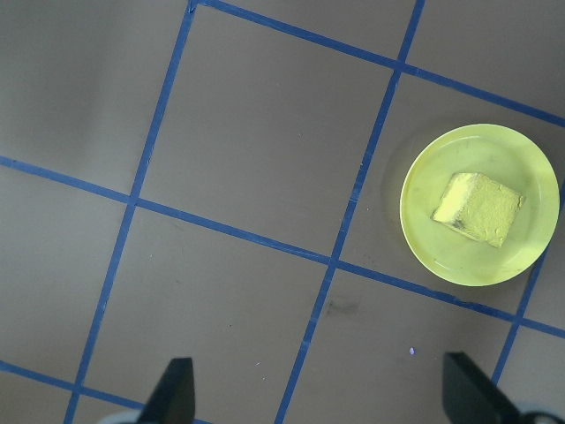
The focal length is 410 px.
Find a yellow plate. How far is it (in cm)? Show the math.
Pixel: (495, 150)
Edges: (479, 124), (479, 285)
Apparent span = 285 − 124 = 161 px
Actual span ≈ 18.6 cm
Distance from the camera = focal length × actual span / apparent span = 410 × 18.6 / 161 = 47.4 cm
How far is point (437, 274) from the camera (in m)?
0.472
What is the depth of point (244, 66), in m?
0.463
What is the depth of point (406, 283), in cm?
49.1
